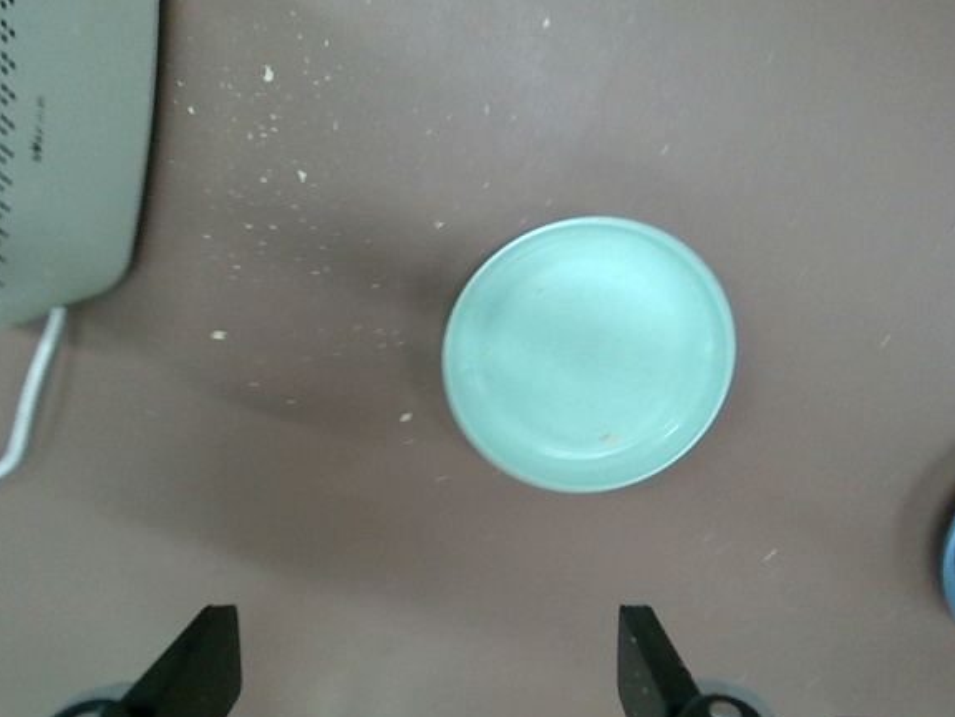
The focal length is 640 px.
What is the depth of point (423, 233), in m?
0.447
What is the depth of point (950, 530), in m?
0.488
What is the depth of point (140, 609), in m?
0.571
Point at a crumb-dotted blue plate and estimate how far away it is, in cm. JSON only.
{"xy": [589, 339], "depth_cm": 46.3}
